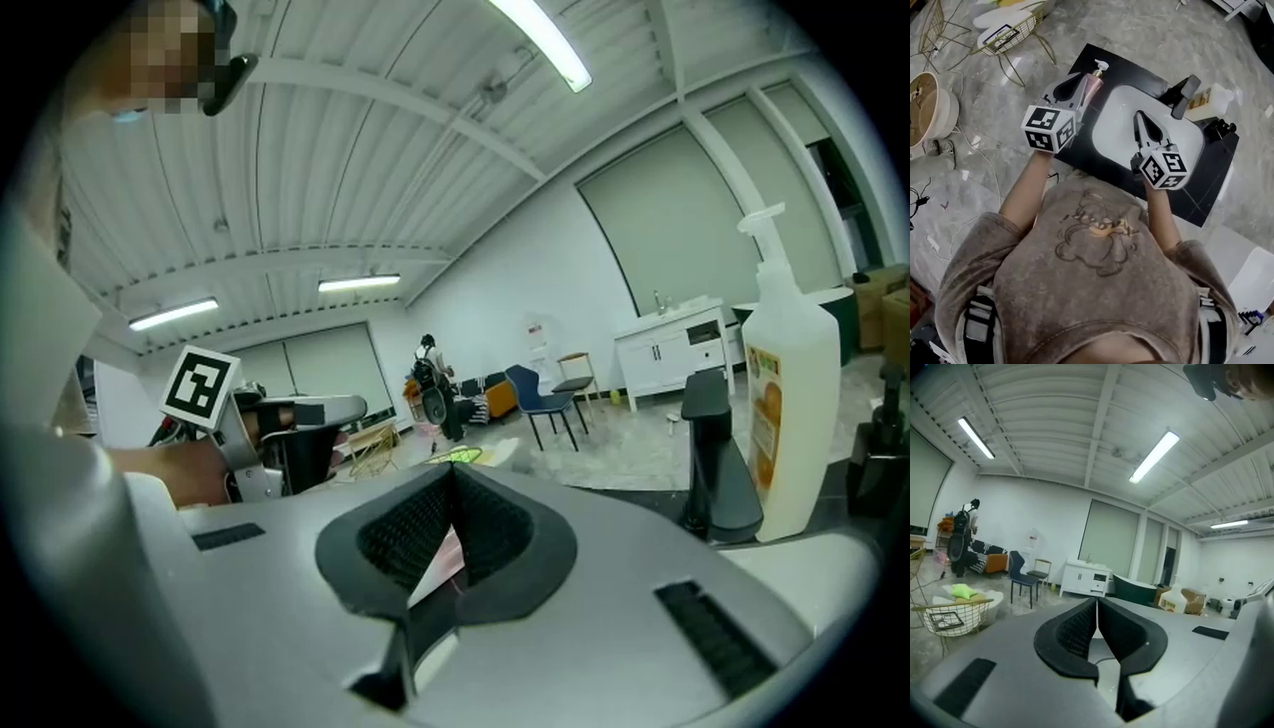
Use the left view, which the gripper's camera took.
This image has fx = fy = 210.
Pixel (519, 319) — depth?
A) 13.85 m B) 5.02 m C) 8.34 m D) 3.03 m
D)

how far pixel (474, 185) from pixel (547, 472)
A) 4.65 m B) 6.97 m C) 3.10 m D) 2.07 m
C)

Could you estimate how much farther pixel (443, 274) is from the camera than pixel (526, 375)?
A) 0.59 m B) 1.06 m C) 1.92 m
C)

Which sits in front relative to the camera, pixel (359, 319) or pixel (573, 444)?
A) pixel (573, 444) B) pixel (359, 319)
A)

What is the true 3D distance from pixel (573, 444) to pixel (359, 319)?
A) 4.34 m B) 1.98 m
A)

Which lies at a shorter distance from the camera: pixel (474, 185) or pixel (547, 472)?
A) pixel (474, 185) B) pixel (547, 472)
B)

